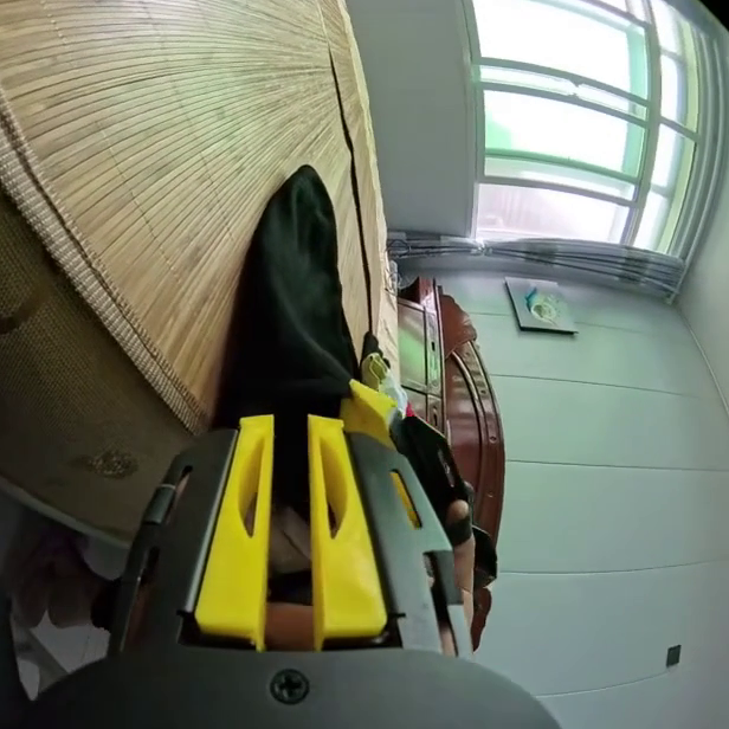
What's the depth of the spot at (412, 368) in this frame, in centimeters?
About 193.5 centimeters.
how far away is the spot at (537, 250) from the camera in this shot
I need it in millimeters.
2712 millimeters.
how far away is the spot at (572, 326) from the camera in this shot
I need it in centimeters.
About 248.7 centimeters from the camera.
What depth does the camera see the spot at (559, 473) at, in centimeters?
177.2 centimeters.
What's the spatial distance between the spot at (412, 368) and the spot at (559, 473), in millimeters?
~1077 millimeters
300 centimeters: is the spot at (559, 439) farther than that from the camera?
no
